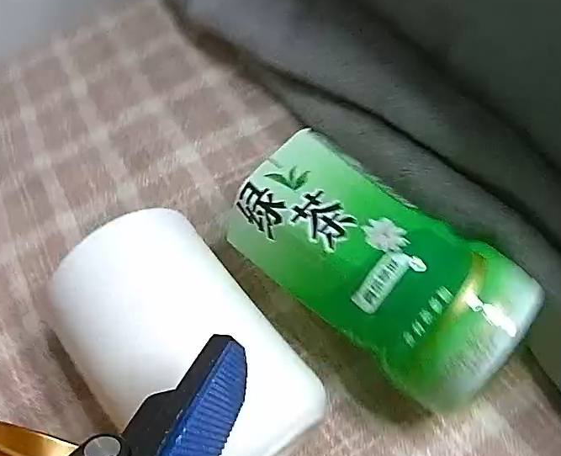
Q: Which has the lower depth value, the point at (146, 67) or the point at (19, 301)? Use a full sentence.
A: Out of the point at (146, 67) and the point at (19, 301), closest to the camera is the point at (19, 301).
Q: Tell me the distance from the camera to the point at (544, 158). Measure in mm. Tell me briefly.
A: The point at (544, 158) sits 199 millimetres from the camera.
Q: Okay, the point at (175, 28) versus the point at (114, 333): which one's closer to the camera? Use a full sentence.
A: Out of the point at (175, 28) and the point at (114, 333), closest to the camera is the point at (114, 333).
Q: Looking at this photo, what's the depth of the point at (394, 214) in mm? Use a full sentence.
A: The z-distance from the camera to the point at (394, 214) is 183 millimetres.
